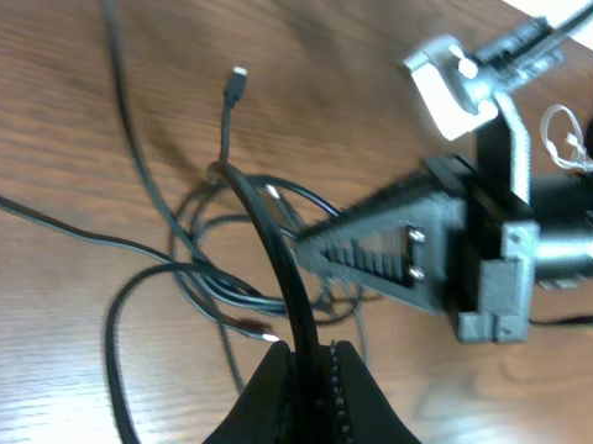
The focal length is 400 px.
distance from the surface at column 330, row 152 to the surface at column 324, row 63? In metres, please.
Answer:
Roughly 0.09 m in a straight line.
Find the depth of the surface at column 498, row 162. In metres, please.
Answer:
It's roughly 0.18 m from the lens.
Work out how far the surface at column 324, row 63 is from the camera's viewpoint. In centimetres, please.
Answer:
It's 42 cm away.
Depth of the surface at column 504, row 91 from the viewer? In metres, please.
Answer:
It's 0.16 m away.
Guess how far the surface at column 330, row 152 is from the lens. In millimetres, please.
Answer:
Its depth is about 417 mm.
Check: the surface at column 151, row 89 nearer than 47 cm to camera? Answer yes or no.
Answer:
Yes.
